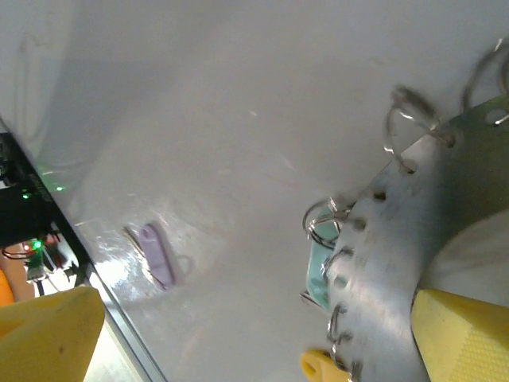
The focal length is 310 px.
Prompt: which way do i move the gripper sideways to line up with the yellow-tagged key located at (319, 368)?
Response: Right.

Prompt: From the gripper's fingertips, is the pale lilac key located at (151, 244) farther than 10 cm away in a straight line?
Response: Yes.

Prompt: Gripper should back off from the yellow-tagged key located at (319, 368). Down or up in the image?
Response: Up.

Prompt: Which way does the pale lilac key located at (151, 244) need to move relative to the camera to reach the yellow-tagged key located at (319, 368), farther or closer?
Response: Closer.

